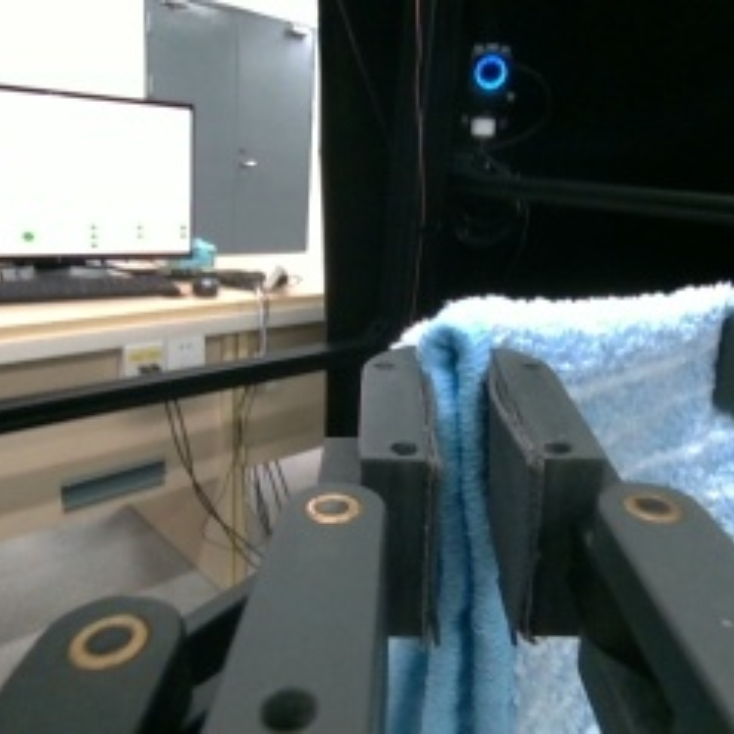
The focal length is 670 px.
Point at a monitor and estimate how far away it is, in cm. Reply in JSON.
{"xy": [38, 175], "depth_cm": 138.6}
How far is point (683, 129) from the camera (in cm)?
99.9
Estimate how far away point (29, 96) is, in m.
1.334
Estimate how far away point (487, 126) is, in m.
1.218
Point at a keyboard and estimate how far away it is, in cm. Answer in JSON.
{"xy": [47, 289], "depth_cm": 134.6}
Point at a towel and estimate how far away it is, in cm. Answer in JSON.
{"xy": [628, 347], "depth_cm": 14.8}
